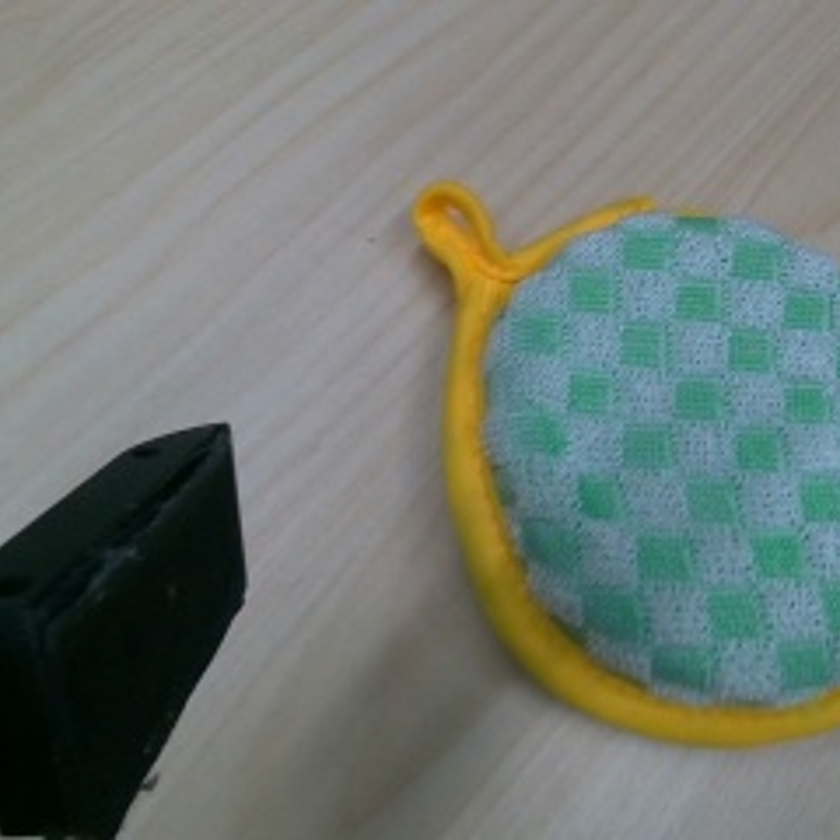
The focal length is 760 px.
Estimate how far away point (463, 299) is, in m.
0.174
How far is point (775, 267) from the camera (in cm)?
16.8
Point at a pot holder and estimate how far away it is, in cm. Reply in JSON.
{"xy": [705, 407], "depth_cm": 15.6}
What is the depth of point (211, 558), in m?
0.084
